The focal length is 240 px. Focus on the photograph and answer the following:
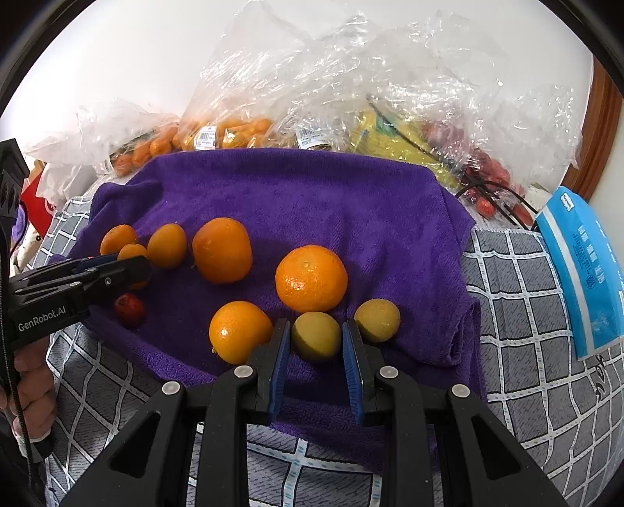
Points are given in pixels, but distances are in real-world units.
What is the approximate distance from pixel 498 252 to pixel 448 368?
0.447 feet

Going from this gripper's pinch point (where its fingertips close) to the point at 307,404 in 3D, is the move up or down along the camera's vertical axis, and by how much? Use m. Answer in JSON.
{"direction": "down", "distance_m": 0.020}

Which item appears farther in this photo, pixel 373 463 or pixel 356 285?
pixel 356 285

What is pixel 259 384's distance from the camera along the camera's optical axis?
0.073 metres

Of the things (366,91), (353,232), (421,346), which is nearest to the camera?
(421,346)

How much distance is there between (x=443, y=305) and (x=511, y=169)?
0.804 feet

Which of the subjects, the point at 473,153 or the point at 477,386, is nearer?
the point at 477,386

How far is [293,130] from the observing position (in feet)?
0.805

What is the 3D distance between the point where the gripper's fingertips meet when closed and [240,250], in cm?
6.6

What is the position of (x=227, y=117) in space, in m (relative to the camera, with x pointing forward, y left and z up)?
(0.276, 0.126, 0.208)

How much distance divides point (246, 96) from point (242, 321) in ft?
0.997

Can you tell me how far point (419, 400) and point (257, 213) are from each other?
0.187 m

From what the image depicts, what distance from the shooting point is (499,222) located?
0.189 metres

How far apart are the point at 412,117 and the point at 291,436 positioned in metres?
0.288

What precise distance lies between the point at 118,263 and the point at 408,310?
7.53 inches

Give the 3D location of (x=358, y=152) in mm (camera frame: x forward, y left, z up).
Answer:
(227, -44, 117)

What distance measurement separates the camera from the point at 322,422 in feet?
0.267

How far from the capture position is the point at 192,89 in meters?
0.297

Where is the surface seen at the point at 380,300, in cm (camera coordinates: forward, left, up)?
(12.2, -3.4, -1.8)

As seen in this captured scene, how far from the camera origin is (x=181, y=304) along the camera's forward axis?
0.149 metres

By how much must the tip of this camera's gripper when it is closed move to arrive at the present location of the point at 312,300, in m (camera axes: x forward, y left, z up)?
(-0.006, 0.003, 0.019)

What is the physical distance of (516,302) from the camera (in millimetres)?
140

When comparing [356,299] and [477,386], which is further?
[356,299]

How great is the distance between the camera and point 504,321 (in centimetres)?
13.3

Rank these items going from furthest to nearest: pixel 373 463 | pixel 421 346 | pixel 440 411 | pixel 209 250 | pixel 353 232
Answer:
pixel 353 232 → pixel 209 250 → pixel 421 346 → pixel 373 463 → pixel 440 411

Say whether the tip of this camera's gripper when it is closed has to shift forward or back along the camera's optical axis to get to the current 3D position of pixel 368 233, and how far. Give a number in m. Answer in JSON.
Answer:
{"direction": "forward", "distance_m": 0.053}

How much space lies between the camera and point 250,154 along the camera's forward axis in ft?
0.720
